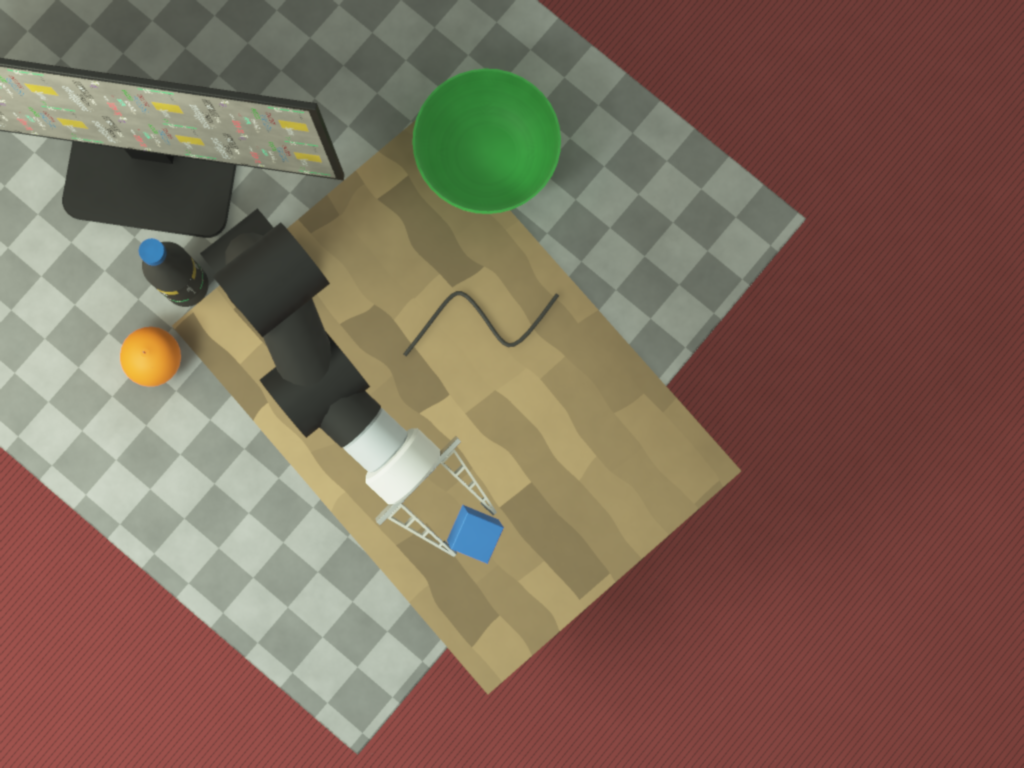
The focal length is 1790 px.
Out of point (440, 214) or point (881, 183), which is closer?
point (440, 214)

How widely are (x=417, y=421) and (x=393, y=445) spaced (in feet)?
1.292

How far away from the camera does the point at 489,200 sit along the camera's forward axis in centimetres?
236.1

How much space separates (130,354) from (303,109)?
1.623 feet

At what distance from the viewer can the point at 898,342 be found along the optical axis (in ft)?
9.736

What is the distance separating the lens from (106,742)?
288.8cm

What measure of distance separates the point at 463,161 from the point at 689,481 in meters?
0.517

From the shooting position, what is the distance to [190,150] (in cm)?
223.5

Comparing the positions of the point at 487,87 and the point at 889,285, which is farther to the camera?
the point at 889,285

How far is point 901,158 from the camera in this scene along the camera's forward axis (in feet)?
9.859

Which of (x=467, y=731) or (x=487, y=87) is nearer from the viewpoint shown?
(x=487, y=87)

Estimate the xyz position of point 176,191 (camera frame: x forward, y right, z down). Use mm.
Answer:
(2372, -444, -255)

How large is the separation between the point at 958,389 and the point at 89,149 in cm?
145.6

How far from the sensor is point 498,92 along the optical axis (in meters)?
2.366

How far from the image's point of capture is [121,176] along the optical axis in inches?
93.48

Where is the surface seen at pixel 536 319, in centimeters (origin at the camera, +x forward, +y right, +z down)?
(235.6, 3.2, -8.5)

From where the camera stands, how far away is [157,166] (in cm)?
237.6
